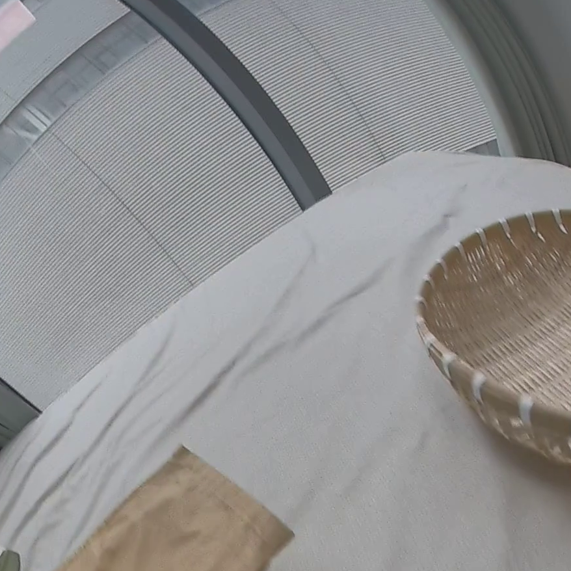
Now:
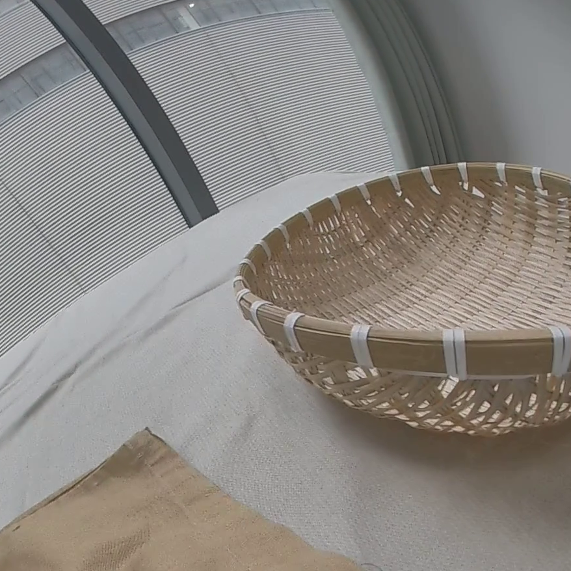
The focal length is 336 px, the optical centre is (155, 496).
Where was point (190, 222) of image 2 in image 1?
[301, 200]
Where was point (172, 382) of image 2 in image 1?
[345, 390]
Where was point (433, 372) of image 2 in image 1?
[565, 434]
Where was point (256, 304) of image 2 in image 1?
[446, 355]
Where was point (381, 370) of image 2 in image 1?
[534, 426]
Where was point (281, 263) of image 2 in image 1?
[441, 292]
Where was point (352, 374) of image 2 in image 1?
[513, 422]
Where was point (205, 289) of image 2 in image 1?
[354, 291]
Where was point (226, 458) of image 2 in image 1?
[408, 465]
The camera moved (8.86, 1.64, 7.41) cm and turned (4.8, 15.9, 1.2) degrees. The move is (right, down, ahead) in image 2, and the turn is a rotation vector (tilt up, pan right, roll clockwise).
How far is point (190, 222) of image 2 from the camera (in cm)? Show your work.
Same point in image 1: (301, 200)
Lens distortion: too large to triangulate
Estimated depth ≈ 94.4 cm
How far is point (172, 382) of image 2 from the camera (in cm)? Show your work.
Same point in image 1: (345, 390)
Lens distortion: too large to triangulate
Estimated depth ≈ 30.2 cm
